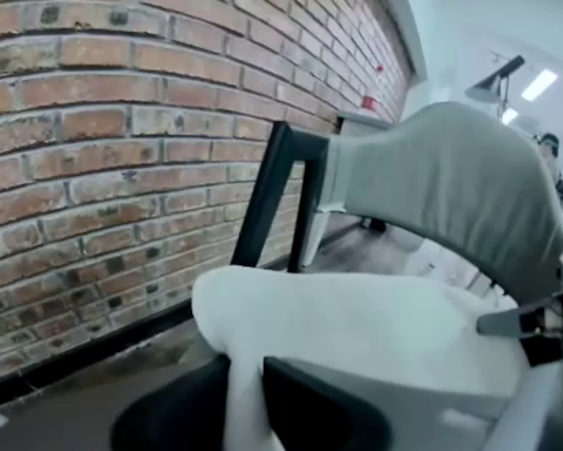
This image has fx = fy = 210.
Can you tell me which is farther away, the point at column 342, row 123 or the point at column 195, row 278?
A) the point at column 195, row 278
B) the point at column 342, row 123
B
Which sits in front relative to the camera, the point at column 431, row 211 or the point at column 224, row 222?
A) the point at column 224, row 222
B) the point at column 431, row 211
B
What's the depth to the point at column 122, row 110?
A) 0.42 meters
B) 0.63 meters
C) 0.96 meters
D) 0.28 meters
D
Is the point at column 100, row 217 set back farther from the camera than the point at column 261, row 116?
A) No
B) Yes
A
